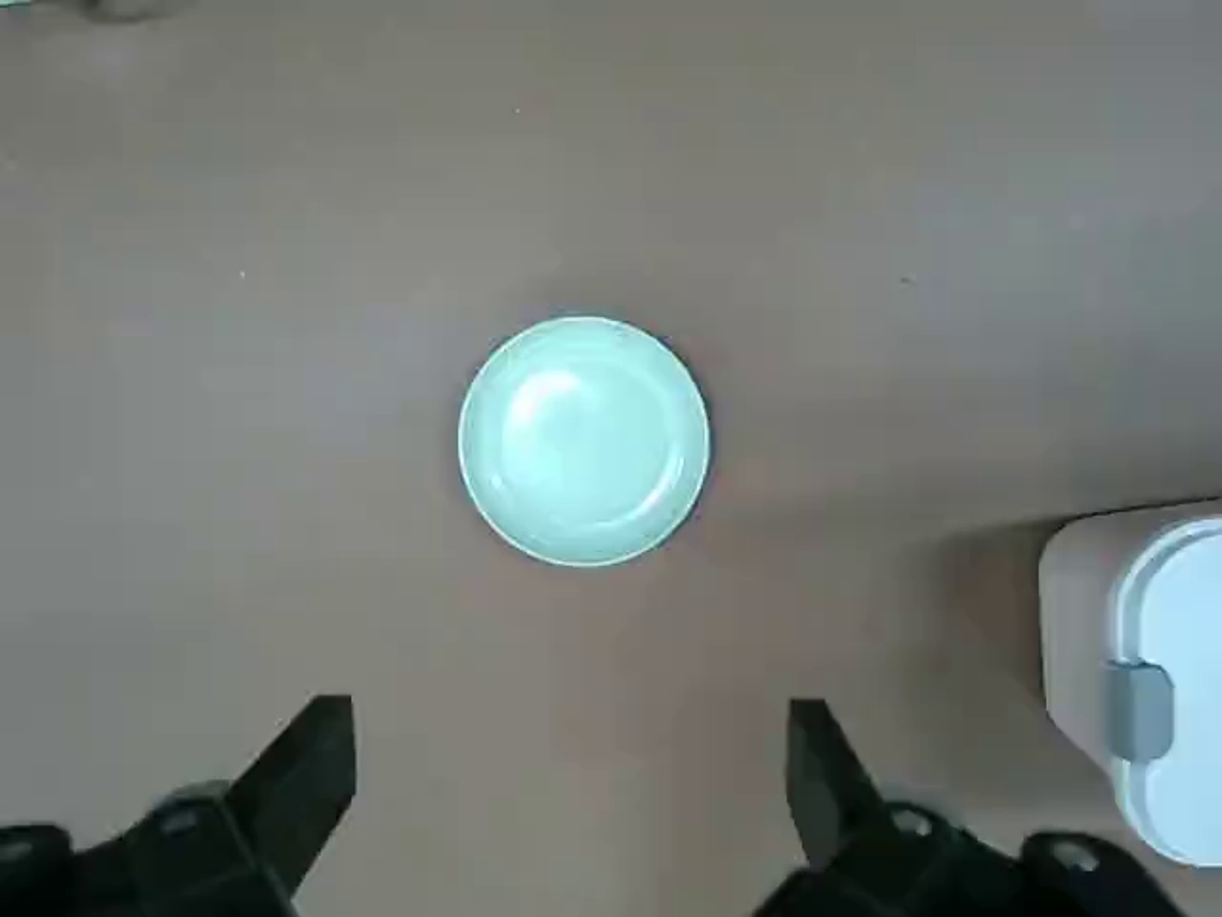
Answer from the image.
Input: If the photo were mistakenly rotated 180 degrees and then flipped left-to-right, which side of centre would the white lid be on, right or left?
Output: right
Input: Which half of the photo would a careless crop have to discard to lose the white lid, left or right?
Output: right
